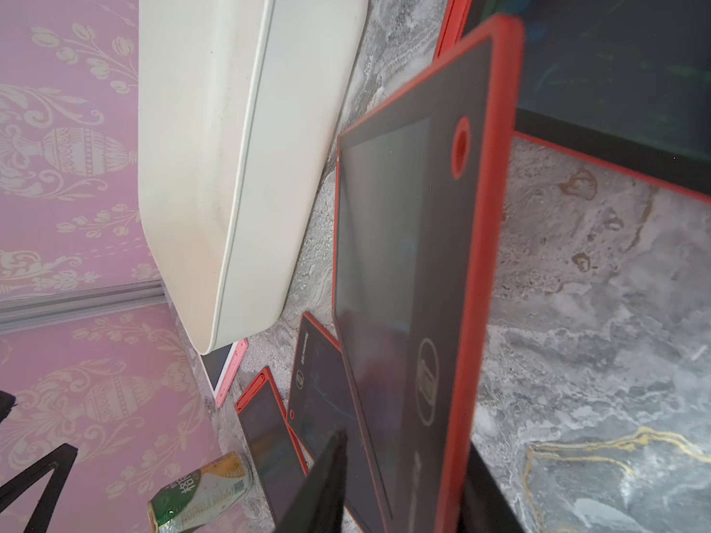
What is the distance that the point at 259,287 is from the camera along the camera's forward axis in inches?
12.29

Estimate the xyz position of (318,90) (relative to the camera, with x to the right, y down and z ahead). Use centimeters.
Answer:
(-2.4, -11.4, 22.9)

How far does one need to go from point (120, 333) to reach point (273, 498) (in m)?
0.503

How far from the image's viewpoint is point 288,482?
412mm

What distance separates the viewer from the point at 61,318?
2.345ft

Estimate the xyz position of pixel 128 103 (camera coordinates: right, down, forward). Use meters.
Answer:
(-0.340, -0.232, 0.537)

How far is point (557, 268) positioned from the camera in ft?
0.503

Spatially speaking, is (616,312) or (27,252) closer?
(616,312)

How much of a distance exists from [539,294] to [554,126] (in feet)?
0.257

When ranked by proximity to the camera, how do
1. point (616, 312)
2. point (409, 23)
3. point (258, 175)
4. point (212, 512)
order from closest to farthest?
1. point (616, 312)
2. point (409, 23)
3. point (258, 175)
4. point (212, 512)

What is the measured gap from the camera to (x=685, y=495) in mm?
125

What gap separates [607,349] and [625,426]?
0.113ft

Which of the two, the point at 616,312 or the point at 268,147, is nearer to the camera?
the point at 616,312

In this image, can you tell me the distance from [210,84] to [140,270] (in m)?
0.509

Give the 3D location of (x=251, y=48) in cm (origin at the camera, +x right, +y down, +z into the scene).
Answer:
(-10.4, -20.7, 34.5)

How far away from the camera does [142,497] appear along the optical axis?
1.915 feet

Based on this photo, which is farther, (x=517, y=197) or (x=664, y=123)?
(x=517, y=197)

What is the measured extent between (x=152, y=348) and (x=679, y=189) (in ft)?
2.828

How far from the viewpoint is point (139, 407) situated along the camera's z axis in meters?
0.665

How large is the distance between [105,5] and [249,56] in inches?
9.83

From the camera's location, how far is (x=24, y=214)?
58.1 centimetres

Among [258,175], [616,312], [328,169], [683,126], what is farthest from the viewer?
[328,169]

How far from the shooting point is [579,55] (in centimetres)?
13.3
